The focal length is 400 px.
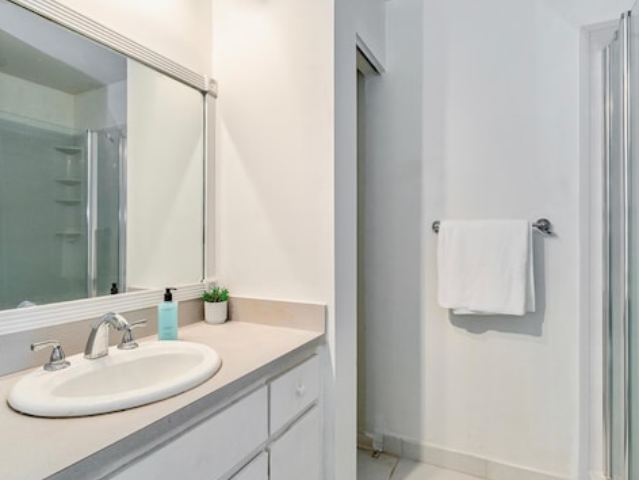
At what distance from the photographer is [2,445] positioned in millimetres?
642

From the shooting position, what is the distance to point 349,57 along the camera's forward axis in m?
1.55

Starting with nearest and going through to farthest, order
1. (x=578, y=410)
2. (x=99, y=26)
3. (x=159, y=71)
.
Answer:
(x=99, y=26) → (x=159, y=71) → (x=578, y=410)

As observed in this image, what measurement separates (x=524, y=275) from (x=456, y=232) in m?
0.32

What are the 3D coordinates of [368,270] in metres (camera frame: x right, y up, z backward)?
(0.25, -0.16, -2.08)

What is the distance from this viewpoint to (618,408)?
151 centimetres

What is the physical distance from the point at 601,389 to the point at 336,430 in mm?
1094

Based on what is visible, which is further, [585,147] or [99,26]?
[585,147]

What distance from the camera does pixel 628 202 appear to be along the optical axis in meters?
1.41

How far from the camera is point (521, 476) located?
1772 millimetres

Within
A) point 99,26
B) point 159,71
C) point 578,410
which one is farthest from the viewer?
point 578,410

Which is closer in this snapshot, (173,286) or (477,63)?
(173,286)

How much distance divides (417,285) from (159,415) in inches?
57.0

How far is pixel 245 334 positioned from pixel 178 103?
911 mm

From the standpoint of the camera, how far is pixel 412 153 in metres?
1.96

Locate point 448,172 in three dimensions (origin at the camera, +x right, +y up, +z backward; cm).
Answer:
(60, 31, -189)

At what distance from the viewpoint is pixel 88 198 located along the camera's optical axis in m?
1.22

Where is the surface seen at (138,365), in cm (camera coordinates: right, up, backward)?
(-51, -35, -111)

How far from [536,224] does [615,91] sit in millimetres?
552

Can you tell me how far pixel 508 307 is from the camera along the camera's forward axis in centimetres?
171

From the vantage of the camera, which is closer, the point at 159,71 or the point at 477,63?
the point at 159,71

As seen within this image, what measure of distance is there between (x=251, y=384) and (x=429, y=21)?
1828 millimetres

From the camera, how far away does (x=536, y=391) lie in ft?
5.77
